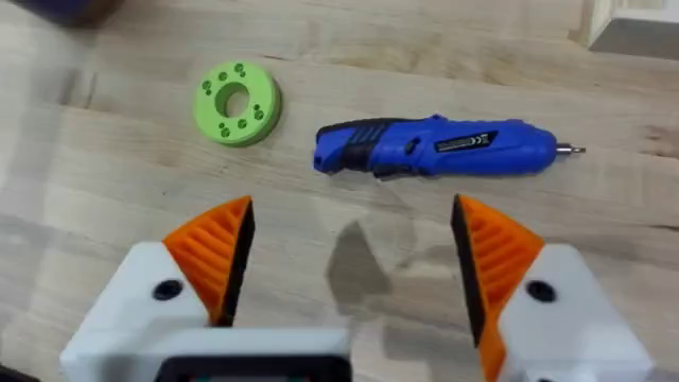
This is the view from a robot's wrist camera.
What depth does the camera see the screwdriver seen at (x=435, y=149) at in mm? 320
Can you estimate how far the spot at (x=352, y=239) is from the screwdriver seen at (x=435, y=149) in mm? 114
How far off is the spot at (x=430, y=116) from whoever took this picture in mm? 369
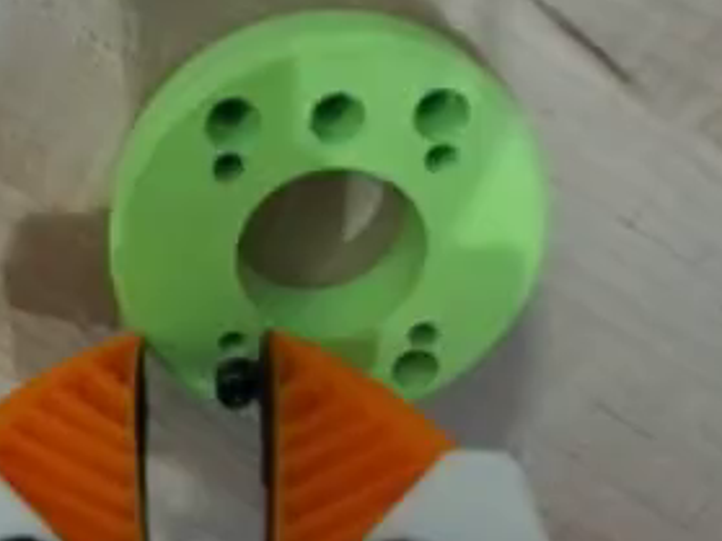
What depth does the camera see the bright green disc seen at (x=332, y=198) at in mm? 204
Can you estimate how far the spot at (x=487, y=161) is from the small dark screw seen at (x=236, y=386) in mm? 71
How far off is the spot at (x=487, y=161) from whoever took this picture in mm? 186
